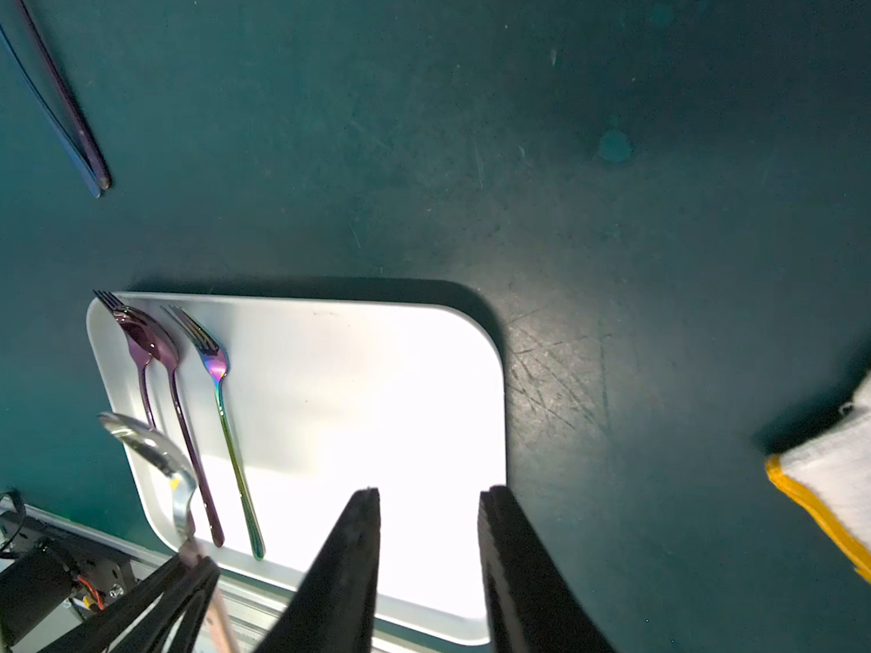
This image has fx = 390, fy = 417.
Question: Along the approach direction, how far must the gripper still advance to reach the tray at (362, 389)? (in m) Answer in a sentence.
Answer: The remaining forward travel before the fingers are even with the tray is 0.130 metres.

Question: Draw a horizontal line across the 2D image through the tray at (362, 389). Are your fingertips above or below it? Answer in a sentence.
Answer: In the 2D image, the fingertips are below the tray at (362, 389).

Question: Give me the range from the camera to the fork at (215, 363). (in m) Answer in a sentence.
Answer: The fork at (215, 363) lies at roughly 0.266 metres from the camera.

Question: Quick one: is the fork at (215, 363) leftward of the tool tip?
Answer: Yep

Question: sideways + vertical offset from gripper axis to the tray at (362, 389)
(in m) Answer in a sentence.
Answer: In the gripper's own frame, pointing the fingers straight at the tray at (362, 389) calls for a shift of 0.041 metres to the left and 0.063 metres down.

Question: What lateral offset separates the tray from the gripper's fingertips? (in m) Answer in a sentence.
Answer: Seen from the wrist camera, the tray is offset from the fingertips by 0.041 metres to the left.

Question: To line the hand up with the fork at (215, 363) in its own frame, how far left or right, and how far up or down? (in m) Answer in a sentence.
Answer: In the gripper's own frame, pointing the fingers straight at the fork at (215, 363) calls for a shift of 0.146 metres to the left and 0.065 metres down.

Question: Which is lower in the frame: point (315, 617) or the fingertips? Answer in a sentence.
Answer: Point (315, 617) is lower in the frame.

